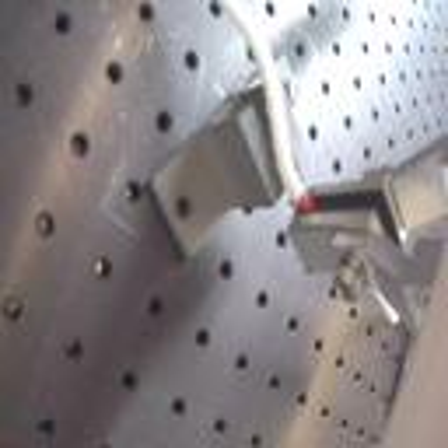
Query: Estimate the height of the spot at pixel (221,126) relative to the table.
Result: approx. 18 millimeters
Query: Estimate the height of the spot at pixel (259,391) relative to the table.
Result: approx. 0 millimeters
